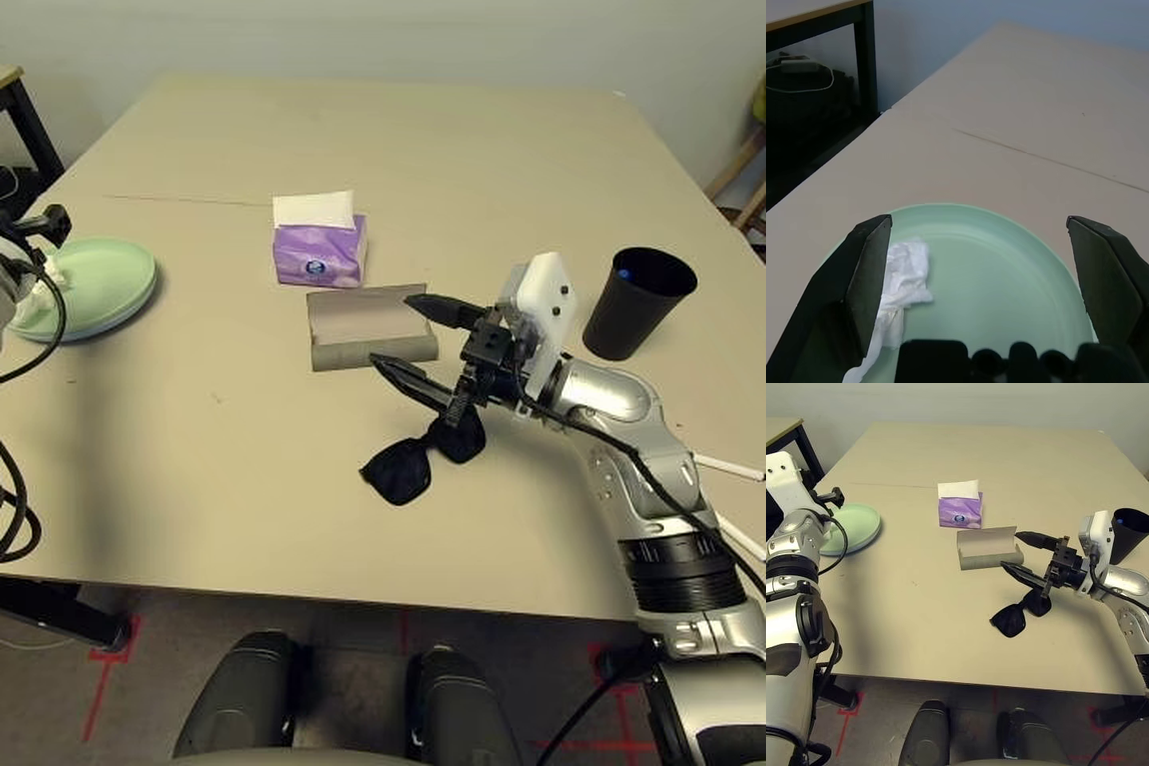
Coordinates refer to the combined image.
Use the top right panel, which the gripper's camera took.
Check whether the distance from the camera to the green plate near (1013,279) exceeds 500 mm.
No.

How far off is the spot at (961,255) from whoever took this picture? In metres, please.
Approx. 0.261 m.

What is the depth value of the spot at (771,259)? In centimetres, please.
Approx. 25.0 cm.

